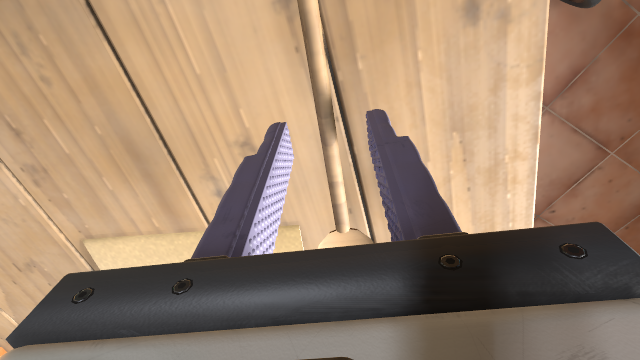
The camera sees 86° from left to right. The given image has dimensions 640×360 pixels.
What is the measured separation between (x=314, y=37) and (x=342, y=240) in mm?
139

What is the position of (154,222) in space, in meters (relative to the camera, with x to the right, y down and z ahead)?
(-0.160, 0.041, 0.329)

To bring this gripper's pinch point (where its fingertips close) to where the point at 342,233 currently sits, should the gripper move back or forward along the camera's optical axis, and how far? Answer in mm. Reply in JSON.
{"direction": "forward", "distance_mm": 36}

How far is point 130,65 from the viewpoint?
0.252 metres

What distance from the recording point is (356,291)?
0.222 feet

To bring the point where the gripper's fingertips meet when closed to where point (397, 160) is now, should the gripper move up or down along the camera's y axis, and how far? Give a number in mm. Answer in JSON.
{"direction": "down", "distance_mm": 20}

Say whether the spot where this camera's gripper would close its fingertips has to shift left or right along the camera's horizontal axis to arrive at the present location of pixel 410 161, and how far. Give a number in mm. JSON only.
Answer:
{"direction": "right", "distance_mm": 31}

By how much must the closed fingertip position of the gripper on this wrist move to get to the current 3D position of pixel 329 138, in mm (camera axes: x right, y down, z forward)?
(0, 3, -7)

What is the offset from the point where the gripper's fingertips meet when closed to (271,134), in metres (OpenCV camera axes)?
(-0.032, 0.003, -0.021)

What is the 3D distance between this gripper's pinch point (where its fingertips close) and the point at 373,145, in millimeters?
49

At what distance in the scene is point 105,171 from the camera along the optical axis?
0.300m

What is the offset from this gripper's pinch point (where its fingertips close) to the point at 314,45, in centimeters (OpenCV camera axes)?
(-0.8, -4.1, -3.4)

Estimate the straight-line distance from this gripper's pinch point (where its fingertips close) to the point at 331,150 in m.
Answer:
0.010

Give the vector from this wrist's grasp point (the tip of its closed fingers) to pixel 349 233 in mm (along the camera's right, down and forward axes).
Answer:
(16, 65, 36)

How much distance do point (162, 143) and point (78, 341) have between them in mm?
241

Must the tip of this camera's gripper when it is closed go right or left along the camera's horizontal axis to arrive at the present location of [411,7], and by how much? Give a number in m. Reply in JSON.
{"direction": "right", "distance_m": 0.055}

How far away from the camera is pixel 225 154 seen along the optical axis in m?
0.288

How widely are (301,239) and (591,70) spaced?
1.229 meters

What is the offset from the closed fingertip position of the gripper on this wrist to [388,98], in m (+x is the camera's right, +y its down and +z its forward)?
(0.047, -0.034, 0.052)

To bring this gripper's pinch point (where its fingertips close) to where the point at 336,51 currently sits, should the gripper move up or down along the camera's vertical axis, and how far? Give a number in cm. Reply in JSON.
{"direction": "up", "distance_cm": 6.4}
